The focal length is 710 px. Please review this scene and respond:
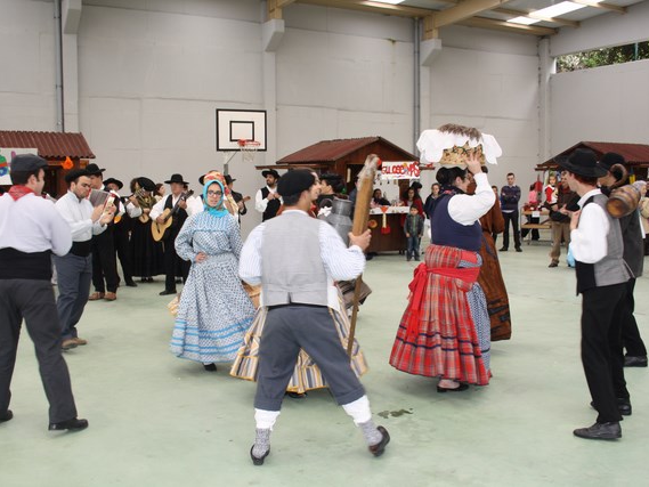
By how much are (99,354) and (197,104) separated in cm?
986

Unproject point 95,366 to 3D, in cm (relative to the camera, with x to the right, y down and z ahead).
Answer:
(-171, 92, 531)

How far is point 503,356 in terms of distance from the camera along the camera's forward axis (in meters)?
5.54

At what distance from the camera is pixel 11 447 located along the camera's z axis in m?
3.64

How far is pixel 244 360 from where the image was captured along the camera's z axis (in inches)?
171

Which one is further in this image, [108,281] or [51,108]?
[51,108]

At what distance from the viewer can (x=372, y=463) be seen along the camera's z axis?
3.37 m

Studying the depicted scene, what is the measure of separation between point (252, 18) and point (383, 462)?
1343 centimetres

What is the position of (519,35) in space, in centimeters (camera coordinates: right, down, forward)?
(528, -562, 1927)

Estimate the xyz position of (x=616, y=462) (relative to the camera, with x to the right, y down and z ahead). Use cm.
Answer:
(138, 103, 335)

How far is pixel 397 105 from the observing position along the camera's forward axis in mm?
17386

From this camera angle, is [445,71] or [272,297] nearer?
[272,297]

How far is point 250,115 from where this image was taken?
14.7m

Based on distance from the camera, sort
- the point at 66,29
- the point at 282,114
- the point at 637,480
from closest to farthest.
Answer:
the point at 637,480 < the point at 66,29 < the point at 282,114

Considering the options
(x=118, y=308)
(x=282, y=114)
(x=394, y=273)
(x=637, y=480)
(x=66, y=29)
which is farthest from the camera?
(x=282, y=114)

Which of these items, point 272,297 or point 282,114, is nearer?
point 272,297

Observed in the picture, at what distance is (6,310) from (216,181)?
6.13ft

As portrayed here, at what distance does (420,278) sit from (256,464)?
1.62 metres

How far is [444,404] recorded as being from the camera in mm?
4307

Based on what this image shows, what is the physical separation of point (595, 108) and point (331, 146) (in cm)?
833

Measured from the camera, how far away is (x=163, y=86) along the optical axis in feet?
47.2

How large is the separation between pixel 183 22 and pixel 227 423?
12.2 meters

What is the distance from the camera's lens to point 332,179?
620 cm
